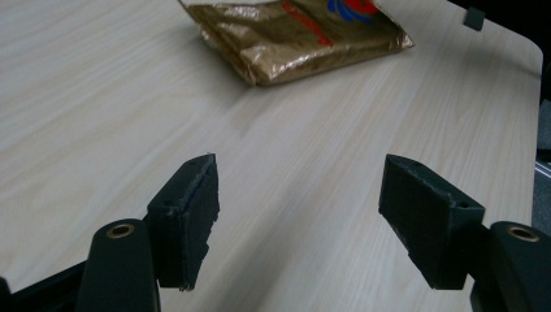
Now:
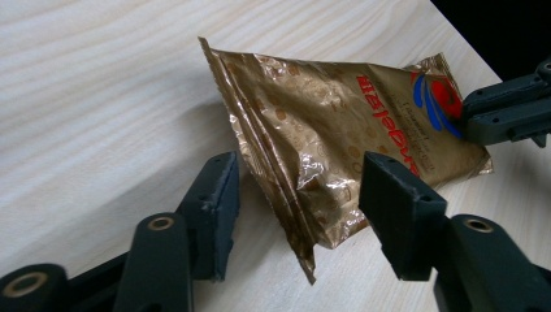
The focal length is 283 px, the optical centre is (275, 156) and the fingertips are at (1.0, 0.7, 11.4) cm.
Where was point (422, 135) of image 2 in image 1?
[335, 24]
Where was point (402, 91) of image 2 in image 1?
[318, 6]
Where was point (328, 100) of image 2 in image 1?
[260, 17]
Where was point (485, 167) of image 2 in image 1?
[404, 41]
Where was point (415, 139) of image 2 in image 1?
[329, 27]
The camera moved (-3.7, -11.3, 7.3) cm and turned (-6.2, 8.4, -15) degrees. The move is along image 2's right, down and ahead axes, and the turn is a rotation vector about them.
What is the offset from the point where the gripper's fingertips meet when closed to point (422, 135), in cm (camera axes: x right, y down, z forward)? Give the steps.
Same point in image 1: (335, 24)
Lens distortion: small
Corrected for the turn = (335, 24) rotated by (6.2, -8.4, 15) degrees = (332, 5)
Disparity in y = 5 - 135 = -130 px
Pixels from centre = 5 - 156 = -151 px
Depth = (focal length * move down - pixels from centre * move ahead) / disparity = (283 * (-11.3) - (-151) * 7.3) / (-130) = (-3197.9 - (-1102.3)) / (-130) = -2095.6 / (-130) = 16.1 cm
Right of the camera = (x - centre x) * depth / focal length = (422 - 275) * 16.1 / 283 = 8.4 cm
Down from the camera = (y - centre y) * depth / focal length = (135 - 156) * 16.1 / 283 = -1.2 cm
From the fingertips = (right, down, depth) - fingertips = (8.4, -1.2, 16.1) - (1.0, 0.7, 11.4) = (7.4, -1.9, 4.7) cm
If I closed now, would that point be between the fingertips? no
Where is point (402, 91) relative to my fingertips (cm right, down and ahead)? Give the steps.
Same point in image 1: (318, 6)
Lens distortion: small
Corrected for the turn = (318, 6) rotated by (6.2, -8.4, 15) degrees = (321, -20)
Disparity in y = -20 - 91 = -111 px
Pixels from centre = -20 - 156 = -176 px
Depth = (focal length * move down - pixels from centre * move ahead) / disparity = (283 * (-11.3) - (-176) * 7.3) / (-111) = (-3197.9 - (-1284.8)) / (-111) = -1913.1 / (-111) = 17.2 cm
Right of the camera = (x - centre x) * depth / focal length = (402 - 275) * 17.2 / 283 = 7.7 cm
Down from the camera = (y - centre y) * depth / focal length = (91 - 156) * 17.2 / 283 = -4.0 cm
From the fingertips = (right, down, depth) - fingertips = (7.7, -4.0, 17.2) - (1.0, 0.7, 11.4) = (6.7, -4.7, 5.8) cm
If I closed now, would that point be between the fingertips? no
